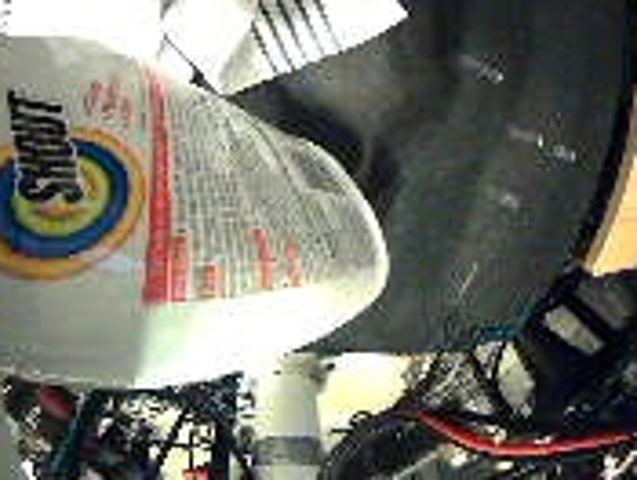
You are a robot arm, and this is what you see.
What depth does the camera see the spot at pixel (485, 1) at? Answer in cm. 15.2
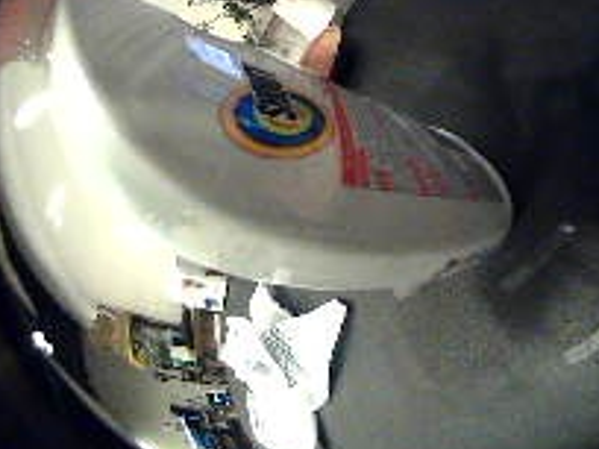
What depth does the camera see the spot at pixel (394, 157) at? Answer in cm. 6.0
